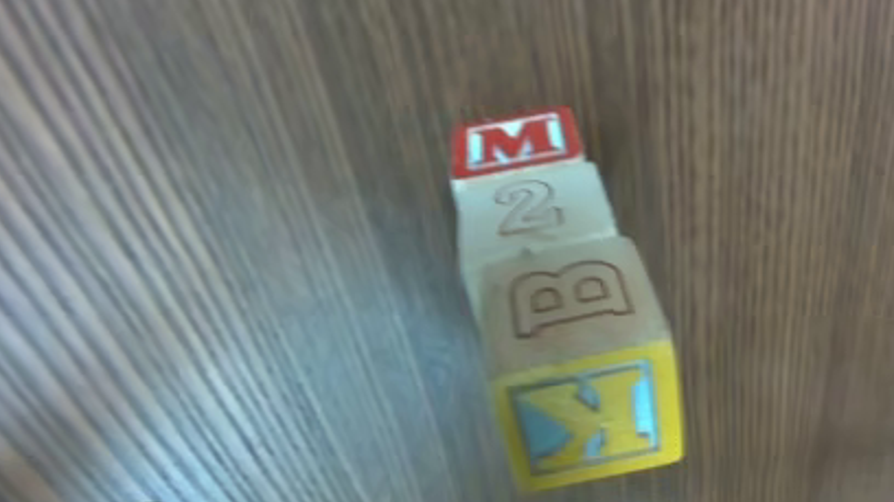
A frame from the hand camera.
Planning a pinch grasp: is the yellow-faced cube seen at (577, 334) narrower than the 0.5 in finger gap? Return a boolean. False
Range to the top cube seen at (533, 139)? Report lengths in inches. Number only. 6.6
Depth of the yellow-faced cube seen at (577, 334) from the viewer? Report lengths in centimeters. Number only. 11.4
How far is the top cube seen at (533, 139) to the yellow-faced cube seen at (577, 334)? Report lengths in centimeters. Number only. 6.8
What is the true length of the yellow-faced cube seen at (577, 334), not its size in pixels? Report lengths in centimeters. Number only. 4.1
